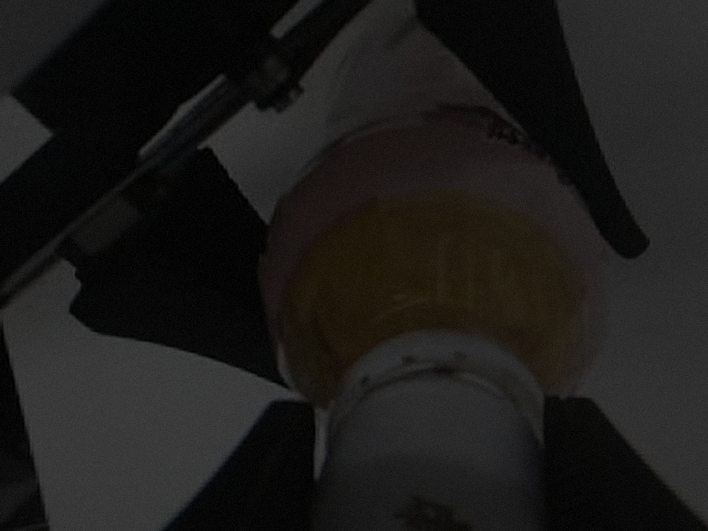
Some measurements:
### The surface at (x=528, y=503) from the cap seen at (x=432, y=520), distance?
~0.4 inches

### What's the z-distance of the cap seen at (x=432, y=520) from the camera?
~4.2 inches

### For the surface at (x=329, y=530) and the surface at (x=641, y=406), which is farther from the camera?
the surface at (x=641, y=406)

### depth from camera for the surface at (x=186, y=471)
~13.1 inches

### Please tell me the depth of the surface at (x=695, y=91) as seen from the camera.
~12.3 inches

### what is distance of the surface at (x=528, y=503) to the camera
~4.1 inches

